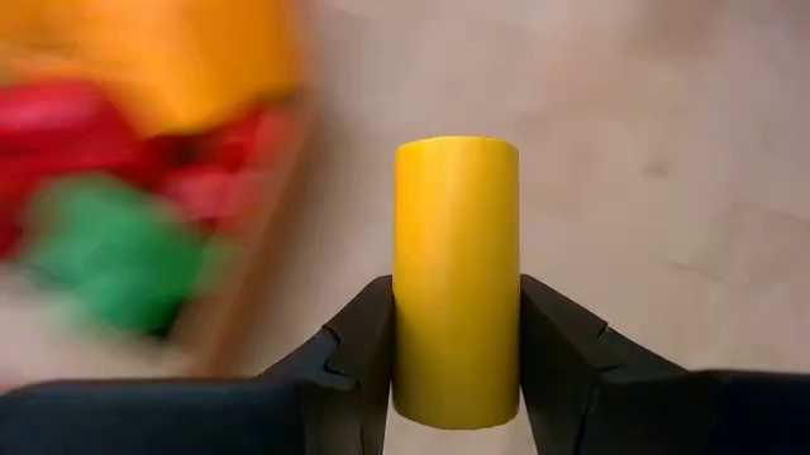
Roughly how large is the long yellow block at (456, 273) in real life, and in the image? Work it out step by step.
Actual size ≈ 5.7 cm
Edges: (456, 137), (456, 429)
Size in the image = 429 - 137 = 292 px
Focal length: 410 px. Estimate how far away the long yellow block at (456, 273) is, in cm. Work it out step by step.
Distance = focal length * actual size / size in the image = 410 * 5.7 / 292 = 8.0 cm
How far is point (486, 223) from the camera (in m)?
0.082
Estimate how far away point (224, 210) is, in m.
0.163
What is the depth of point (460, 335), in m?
0.079
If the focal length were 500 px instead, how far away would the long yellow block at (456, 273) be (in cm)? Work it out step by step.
Distance = focal length * actual size / size in the image = 500 * 5.7 / 292 = 9.8 cm
